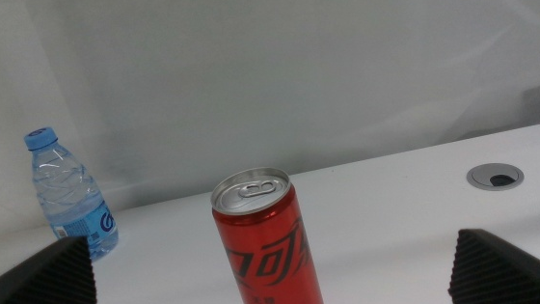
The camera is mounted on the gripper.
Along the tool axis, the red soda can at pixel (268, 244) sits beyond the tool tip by 125 mm.
